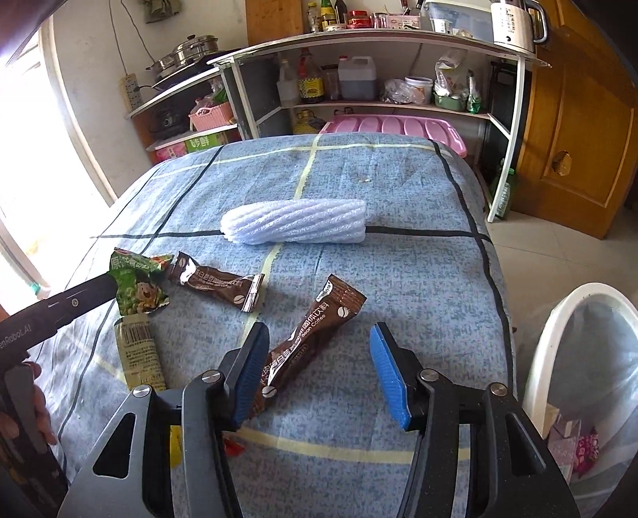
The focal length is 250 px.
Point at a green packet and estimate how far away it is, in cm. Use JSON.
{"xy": [131, 270], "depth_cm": 16.7}
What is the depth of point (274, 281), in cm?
16.4
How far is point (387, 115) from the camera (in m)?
0.903
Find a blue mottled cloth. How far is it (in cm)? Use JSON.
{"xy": [329, 452], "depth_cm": 9.5}
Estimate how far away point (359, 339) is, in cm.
13.1
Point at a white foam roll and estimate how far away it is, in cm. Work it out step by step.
Position in the image: (284, 220)
Opposite edges: (292, 200), (293, 241)
Span in the image = √((293 - 292)² + (241 - 200)²) = 41 px
True span ≈ 3.0 cm
Distance = focal length × true span / span in the image = 250 × 3.0 / 41 = 18.3 cm
